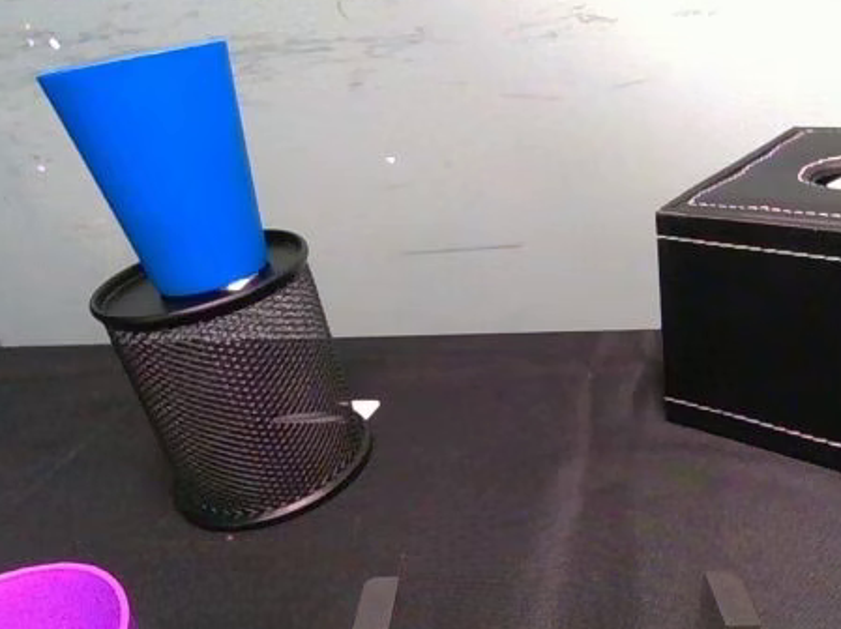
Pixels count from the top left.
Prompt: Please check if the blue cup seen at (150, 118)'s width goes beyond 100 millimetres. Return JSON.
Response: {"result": false}

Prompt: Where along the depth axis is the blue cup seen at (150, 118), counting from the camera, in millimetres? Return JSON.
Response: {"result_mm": 236}

